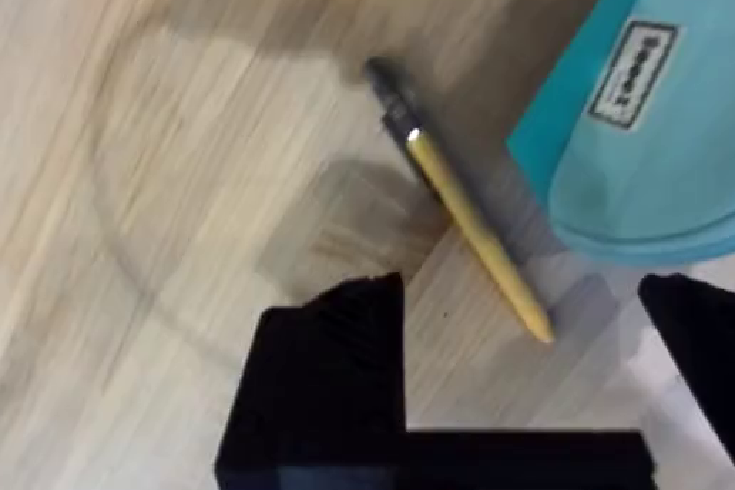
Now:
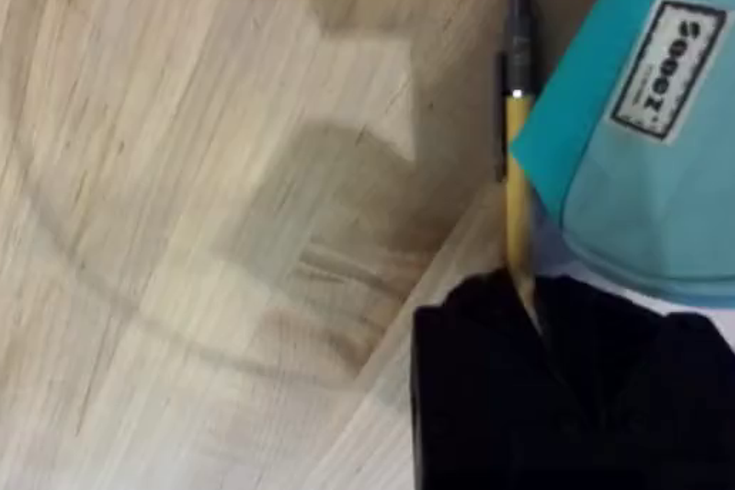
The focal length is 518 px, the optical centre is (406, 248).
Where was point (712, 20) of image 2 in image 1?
[668, 34]
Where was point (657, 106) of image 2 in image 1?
[625, 102]
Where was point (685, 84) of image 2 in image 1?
[647, 84]
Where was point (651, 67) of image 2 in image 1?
[621, 73]
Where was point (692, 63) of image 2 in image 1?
[653, 67]
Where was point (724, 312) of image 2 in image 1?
hidden
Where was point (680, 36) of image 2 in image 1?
[643, 48]
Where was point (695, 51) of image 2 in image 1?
[655, 58]
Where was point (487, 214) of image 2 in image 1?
[486, 206]
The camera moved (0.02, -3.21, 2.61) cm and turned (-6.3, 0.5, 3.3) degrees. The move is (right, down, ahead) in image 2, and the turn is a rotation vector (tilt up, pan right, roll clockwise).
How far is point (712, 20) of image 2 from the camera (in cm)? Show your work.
Match in image 1: (668, 34)
Lens distortion: small
Corrected for the turn = (668, 34) rotated by (6.3, -0.5, -3.3) degrees = (662, -51)
Disparity in y = -51 - 20 = -71 px
Pixels from centre = -51 - 248 = -299 px
Depth = (focal length * move down - pixels from centre * move ahead) / disparity = (518 * (-3.21) - (-299) * 2.61) / (-71) = (-1662.78 - (-780.39)) / (-71) = -882.39 / (-71) = 12.4 cm
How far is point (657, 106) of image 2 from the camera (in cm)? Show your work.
Match in image 1: (625, 102)
Lens distortion: small
Corrected for the turn = (625, 102) rotated by (6.3, -0.5, -3.3) degrees = (618, 26)
Disparity in y = 26 - 106 = -80 px
Pixels from centre = 26 - 248 = -222 px
Depth = (focal length * move down - pixels from centre * move ahead) / disparity = (518 * (-3.21) - (-222) * 2.61) / (-80) = (-1662.78 - (-579.42)) / (-80) = -1083.36 / (-80) = 13.5 cm
